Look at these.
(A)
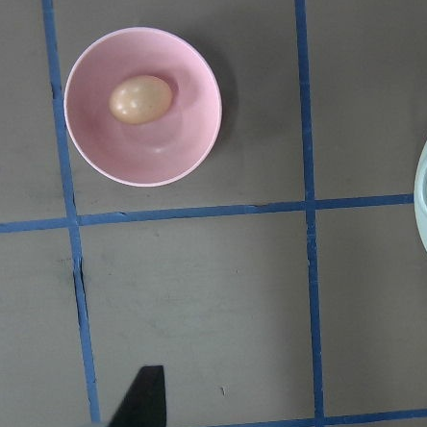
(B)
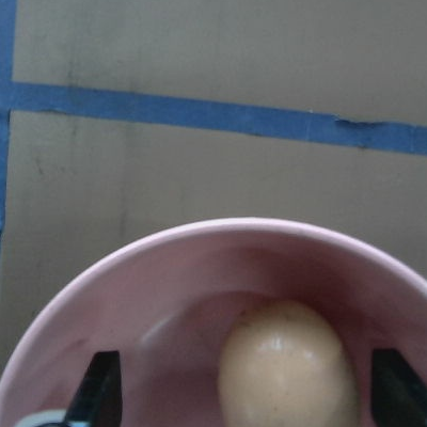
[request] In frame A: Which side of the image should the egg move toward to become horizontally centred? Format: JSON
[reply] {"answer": "right"}
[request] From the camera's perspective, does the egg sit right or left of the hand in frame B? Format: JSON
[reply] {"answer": "right"}
